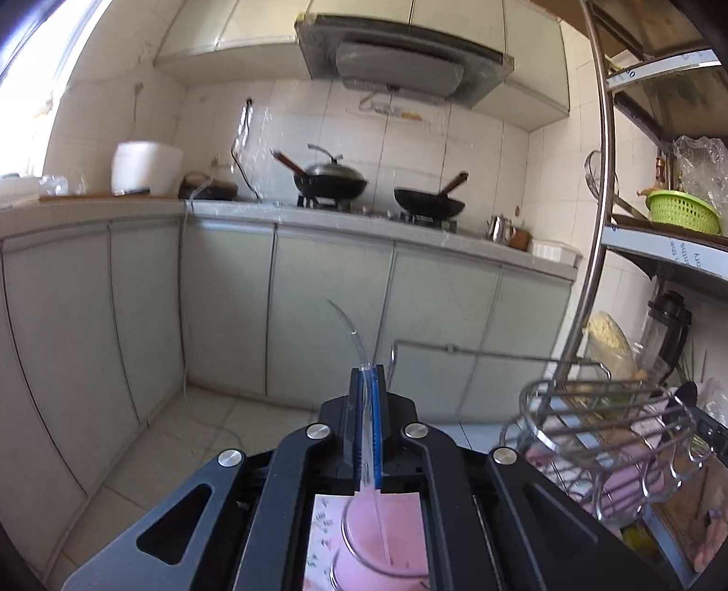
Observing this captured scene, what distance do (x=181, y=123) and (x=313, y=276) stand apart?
4.547ft

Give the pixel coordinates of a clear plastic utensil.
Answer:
(349, 327)

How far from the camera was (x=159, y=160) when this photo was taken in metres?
0.79

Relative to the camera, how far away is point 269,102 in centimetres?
123.8

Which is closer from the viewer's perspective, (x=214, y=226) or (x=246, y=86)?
(x=214, y=226)

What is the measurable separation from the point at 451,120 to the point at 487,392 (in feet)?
4.54

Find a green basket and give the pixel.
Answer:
[681,211]

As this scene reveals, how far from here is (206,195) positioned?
97.0cm

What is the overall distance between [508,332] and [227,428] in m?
1.12

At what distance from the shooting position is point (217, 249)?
89.0cm

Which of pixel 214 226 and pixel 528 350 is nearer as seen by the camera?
pixel 214 226

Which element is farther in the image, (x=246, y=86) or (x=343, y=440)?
(x=246, y=86)

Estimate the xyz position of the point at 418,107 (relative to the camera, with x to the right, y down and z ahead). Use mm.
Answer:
(289, -1011, 1274)

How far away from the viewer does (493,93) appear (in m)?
1.02

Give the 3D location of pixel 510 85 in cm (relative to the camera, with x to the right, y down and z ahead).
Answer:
(65.1, -94.6, 89.0)

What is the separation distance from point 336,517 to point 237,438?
2.619ft

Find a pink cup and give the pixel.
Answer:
[379, 547]

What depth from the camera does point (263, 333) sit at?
976mm

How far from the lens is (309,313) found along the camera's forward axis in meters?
0.96

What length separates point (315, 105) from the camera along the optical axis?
1258 mm
